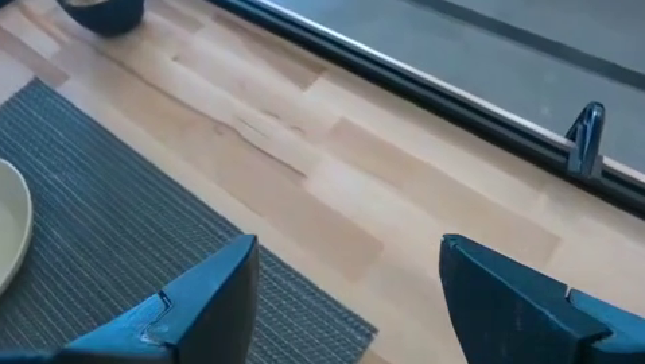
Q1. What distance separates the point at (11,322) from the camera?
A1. 35.9 centimeters.

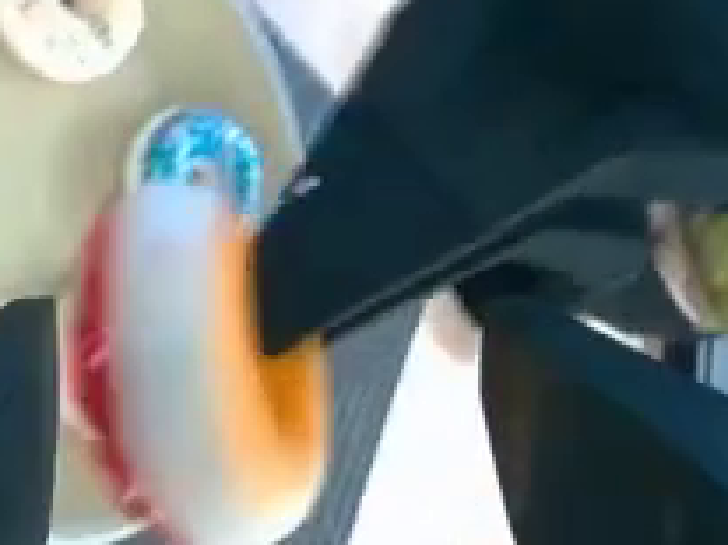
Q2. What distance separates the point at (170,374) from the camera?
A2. 14.9 centimeters.

